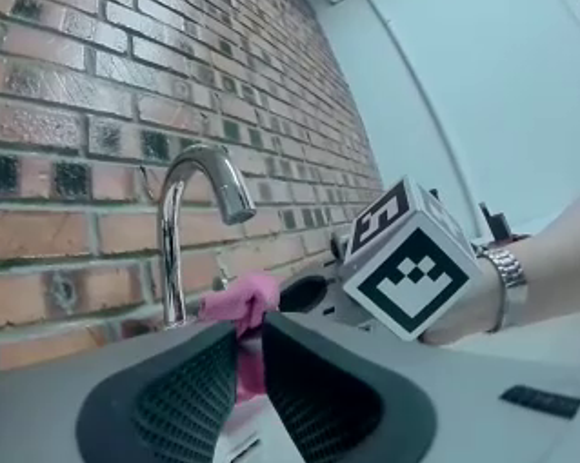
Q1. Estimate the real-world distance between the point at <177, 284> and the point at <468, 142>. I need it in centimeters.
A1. Somewhere around 152.9 cm.

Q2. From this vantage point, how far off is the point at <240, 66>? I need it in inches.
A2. Its depth is about 22.7 in.

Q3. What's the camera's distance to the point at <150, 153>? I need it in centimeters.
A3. Maybe 33.4 cm.

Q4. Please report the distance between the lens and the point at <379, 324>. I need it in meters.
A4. The camera is 0.178 m from the point at <379, 324>.

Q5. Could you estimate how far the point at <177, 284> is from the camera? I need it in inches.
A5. It's roughly 10.0 in from the lens.

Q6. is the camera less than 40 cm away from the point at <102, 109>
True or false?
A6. True.

